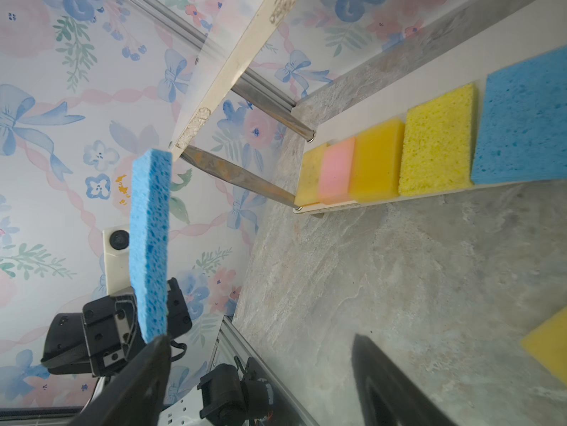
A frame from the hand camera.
Input: Would the pale yellow sponge @ (308, 183) need a longer hook than the bright yellow sponge @ (438, 131) to pull it in to the camera?
Output: yes
Input: Of the bright yellow sponge @ (438, 131) or the pale yellow sponge @ (308, 183), which one would someone be wrong to call the one on the right in this photo?
Output: the pale yellow sponge
Input: Once the photo is flipped top to bottom, which side of the frame holds the bright yellow sponge @ (438, 131), left or right?
Output: right
